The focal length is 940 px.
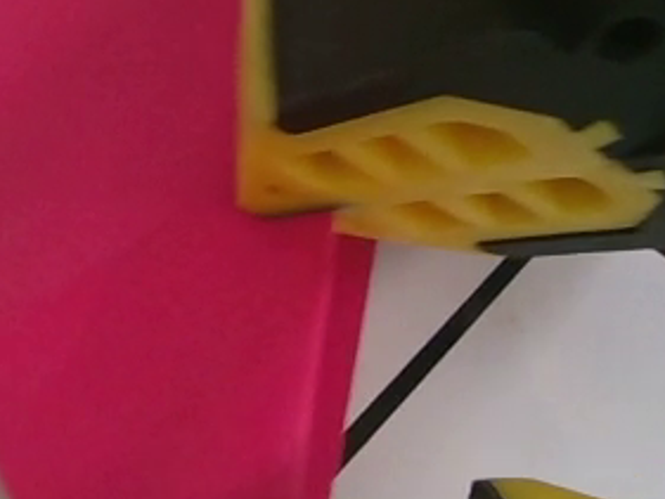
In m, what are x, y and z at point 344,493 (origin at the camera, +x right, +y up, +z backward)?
(0.002, -0.041, -0.162)

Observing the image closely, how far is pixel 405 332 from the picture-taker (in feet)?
0.597

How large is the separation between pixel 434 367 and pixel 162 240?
56mm

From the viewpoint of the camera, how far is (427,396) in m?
0.176

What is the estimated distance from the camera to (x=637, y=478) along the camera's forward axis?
0.175 m

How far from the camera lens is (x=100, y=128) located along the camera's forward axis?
18.7 cm

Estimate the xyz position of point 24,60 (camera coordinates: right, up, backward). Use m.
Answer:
(-0.067, 0.041, -0.196)

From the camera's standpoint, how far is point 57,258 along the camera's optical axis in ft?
0.555

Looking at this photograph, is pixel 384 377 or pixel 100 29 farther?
pixel 100 29

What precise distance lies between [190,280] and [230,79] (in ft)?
0.174

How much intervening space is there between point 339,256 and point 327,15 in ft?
0.195

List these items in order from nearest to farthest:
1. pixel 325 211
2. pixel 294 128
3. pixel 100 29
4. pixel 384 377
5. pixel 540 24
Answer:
1. pixel 540 24
2. pixel 294 128
3. pixel 325 211
4. pixel 384 377
5. pixel 100 29

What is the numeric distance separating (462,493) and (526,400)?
23mm

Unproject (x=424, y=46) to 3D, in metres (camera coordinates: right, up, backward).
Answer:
(0.009, 0.021, -0.095)

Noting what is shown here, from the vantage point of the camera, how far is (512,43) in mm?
91

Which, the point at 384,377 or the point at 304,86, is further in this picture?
the point at 384,377

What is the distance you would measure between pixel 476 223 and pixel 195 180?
0.214 feet

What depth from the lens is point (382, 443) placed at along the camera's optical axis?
0.169 m

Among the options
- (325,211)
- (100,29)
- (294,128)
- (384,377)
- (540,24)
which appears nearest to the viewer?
(540,24)

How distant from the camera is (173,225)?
17.4cm

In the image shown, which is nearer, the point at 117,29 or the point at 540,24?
the point at 540,24

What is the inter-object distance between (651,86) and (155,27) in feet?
0.442

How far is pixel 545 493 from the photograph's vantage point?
0.294 ft
